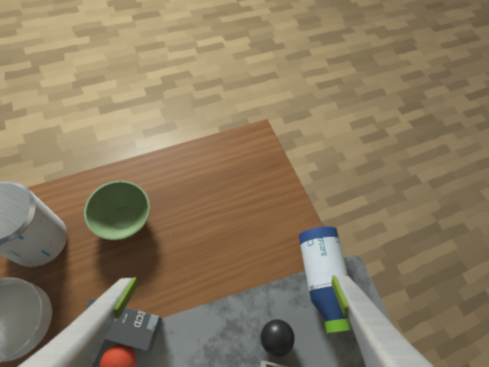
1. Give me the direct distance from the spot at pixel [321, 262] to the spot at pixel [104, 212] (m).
0.305 metres
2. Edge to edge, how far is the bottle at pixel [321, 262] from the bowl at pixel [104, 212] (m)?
0.209 metres
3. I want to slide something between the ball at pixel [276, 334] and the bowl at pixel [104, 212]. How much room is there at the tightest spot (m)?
0.202 metres
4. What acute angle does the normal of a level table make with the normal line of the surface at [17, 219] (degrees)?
0 deg
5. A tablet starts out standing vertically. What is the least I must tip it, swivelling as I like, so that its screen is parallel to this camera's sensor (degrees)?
63 deg
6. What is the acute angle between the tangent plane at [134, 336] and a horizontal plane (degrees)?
0 deg
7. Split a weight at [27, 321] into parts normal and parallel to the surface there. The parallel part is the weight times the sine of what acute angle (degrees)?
0 deg
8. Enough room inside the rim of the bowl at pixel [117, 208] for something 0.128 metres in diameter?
No
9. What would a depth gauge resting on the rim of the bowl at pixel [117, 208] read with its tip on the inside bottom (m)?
0.035 metres
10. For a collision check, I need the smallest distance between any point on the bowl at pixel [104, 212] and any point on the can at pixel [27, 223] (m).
0.032 metres
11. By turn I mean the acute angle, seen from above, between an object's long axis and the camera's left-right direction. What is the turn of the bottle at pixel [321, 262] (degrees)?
83 deg
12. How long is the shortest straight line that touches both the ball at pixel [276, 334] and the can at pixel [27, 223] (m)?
0.283 metres
